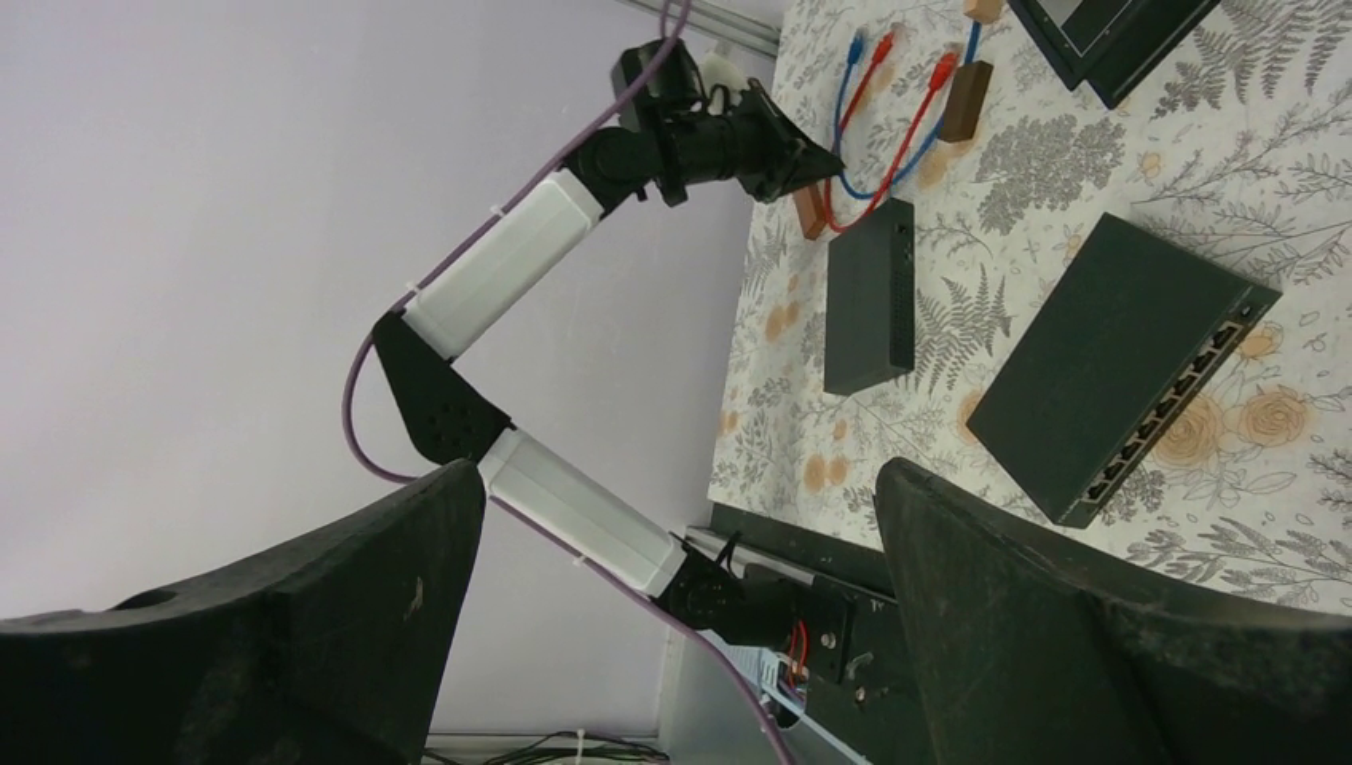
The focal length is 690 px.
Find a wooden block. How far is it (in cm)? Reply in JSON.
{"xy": [973, 72], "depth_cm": 55.1}
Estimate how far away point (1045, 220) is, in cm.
47.3
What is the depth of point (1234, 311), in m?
0.328
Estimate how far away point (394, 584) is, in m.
0.105
